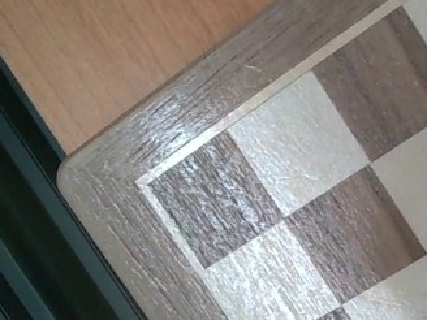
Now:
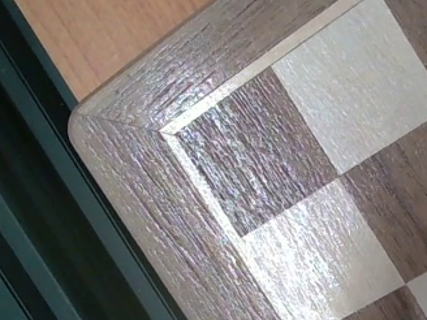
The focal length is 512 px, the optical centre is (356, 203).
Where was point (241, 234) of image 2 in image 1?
[205, 266]
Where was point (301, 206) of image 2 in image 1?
[254, 242]
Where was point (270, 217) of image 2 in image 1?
[229, 252]
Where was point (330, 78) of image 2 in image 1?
[274, 139]
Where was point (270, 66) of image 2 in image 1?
[225, 130]
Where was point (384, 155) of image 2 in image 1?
[320, 201]
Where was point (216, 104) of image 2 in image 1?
[182, 160]
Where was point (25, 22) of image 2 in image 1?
[14, 77]
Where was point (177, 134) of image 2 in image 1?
[150, 184]
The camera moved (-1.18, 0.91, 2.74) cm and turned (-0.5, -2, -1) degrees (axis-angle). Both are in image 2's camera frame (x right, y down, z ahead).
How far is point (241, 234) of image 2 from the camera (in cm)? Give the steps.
Match in image 1: (205, 266)
Lens distortion: small
With the camera's turn undone = (205, 266) rotated by (0.5, 2, 1) degrees = (223, 258)
Parallax in y = 258 - 234 = 24 px
Pixels from centre = 258 - 203 = 55 px
Depth = (focal length * move down - pixels from centre * move ahead) / parallax = (512 * 0.91 - 55 * 2.74) / 24 = (465.92 - 150.7) / 24 = 315.22 / 24 = 13.1 cm
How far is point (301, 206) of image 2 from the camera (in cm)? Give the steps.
Match in image 1: (254, 242)
Lens distortion: small
With the camera's turn undone = (254, 242) rotated by (0.5, 2, 1) degrees = (272, 236)
Parallax in y = 236 - 206 = 30 px
Pixels from centre = 236 - 203 = 33 px
Depth = (focal length * move down - pixels from centre * move ahead) / parallax = (512 * 0.91 - 33 * 2.74) / 30 = (465.92 - 90.42) / 30 = 375.5 / 30 = 12.5 cm
